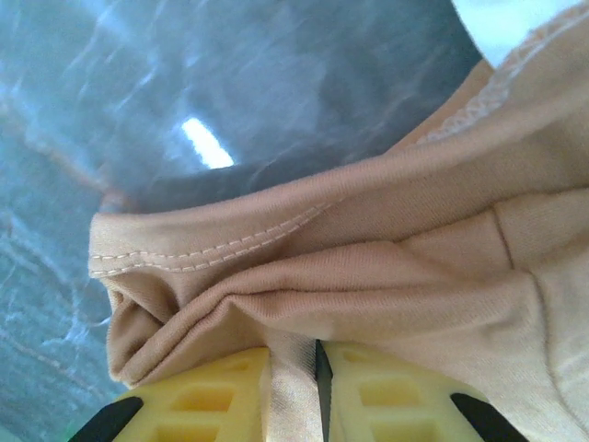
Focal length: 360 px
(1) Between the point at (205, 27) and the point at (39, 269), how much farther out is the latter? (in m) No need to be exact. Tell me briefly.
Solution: Approximately 0.03 metres.
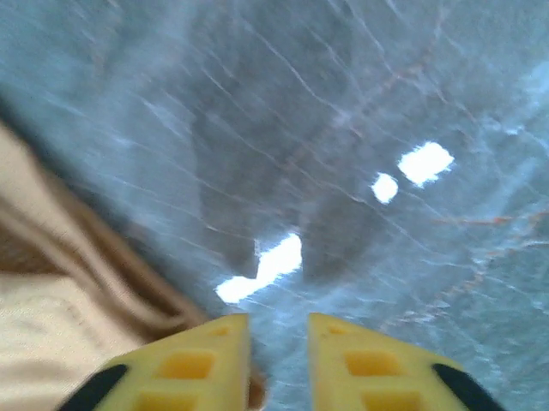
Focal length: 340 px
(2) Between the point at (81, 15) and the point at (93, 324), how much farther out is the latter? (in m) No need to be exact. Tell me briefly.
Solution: Approximately 0.03 metres.
